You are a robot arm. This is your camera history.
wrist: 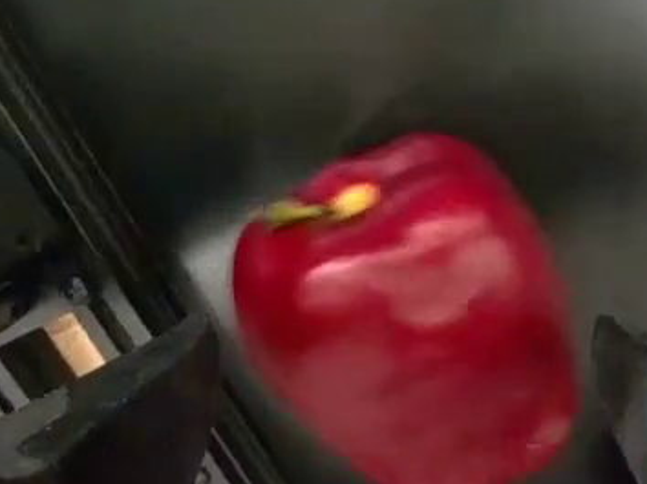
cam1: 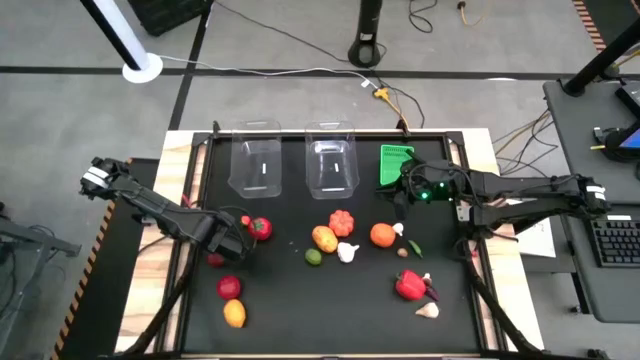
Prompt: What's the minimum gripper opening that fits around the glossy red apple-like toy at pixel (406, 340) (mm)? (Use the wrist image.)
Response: Around 64 millimetres across.

